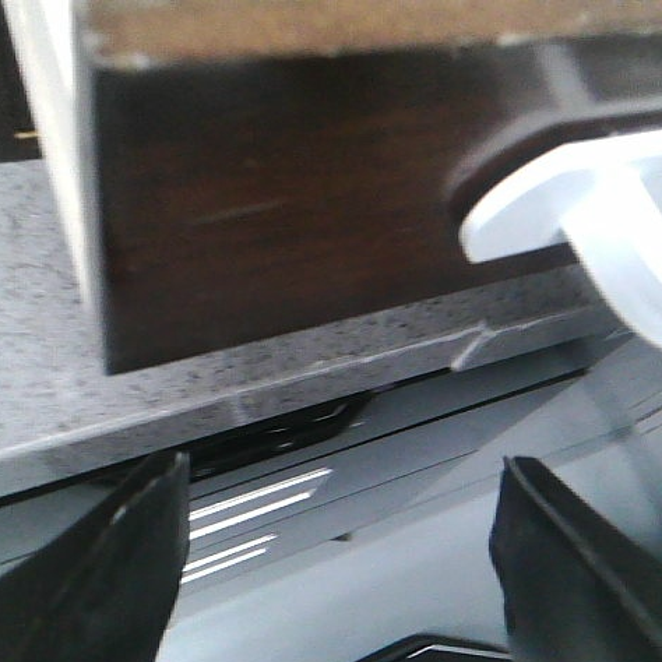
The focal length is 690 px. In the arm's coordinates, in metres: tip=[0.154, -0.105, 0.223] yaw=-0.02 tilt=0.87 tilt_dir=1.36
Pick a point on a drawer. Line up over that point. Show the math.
Drawer: at (309, 196)
Going straight down, the gripper lands at: (248, 583)
Offset right in the picture ~ -0.018 m (as if seen from straight overhead; perspective puts the point's pixel right of the landing spot)
Offset up in the picture ~ 0.029 m
Picture right, in the arm's axes = (cos(yaw), sin(yaw)) = (cos(-0.02), sin(-0.02)) = (1.000, -0.020)
Picture up, in the arm's axes = (-sin(yaw), cos(yaw)) = (0.020, 1.000)
Move = offset right * picture right + offset up * picture up = -0.018 * (1.000, -0.020) + 0.029 * (0.020, 1.000) = (-0.017, 0.029) m
Goal = tip + move = (0.154, -0.105) + (-0.017, 0.029) = (0.137, -0.076) m
Length of the move = sqrt((-0.017)**2 + 0.029**2) = 0.034 m
Already lined up (within 0.02 m)? 0.034 >= 0.02, so no
